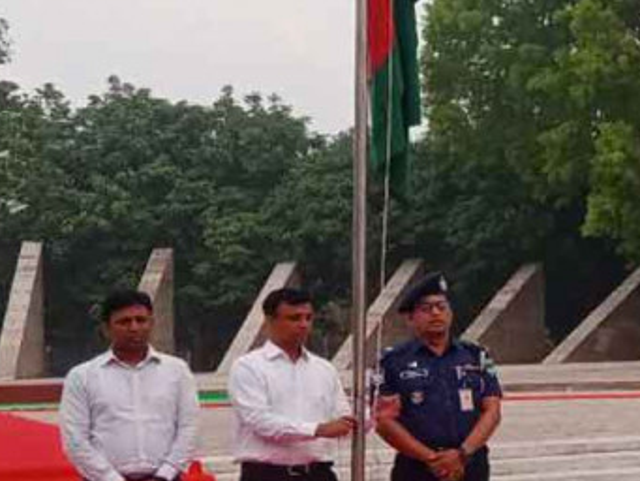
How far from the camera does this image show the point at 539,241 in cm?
2744

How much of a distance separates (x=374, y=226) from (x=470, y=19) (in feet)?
18.1

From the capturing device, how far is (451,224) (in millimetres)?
27675

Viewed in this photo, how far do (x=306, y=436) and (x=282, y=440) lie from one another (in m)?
0.09

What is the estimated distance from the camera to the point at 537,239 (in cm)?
2734

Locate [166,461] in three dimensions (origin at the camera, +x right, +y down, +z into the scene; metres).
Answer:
(-0.57, 0.81, 5.16)

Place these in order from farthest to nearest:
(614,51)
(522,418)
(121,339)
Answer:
(614,51) > (522,418) > (121,339)

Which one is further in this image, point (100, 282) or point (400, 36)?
point (100, 282)

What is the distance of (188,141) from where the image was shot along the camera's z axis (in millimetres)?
29680

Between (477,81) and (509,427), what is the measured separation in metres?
14.1

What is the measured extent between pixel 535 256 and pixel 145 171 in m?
7.97

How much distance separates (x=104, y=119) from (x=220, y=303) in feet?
16.5

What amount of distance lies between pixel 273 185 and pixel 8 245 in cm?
564

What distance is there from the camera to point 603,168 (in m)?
20.8

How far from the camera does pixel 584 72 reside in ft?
68.1

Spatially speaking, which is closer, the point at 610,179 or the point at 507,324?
the point at 610,179

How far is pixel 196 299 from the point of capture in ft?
91.6

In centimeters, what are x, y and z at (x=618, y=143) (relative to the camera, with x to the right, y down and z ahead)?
(438, -142, 2060)

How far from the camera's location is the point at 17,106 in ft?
95.5

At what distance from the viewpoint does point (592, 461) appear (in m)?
9.08

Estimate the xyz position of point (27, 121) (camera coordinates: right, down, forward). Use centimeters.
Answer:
(-584, -238, 2828)

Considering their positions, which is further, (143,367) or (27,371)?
(27,371)

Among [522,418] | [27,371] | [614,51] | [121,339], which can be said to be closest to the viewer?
[121,339]
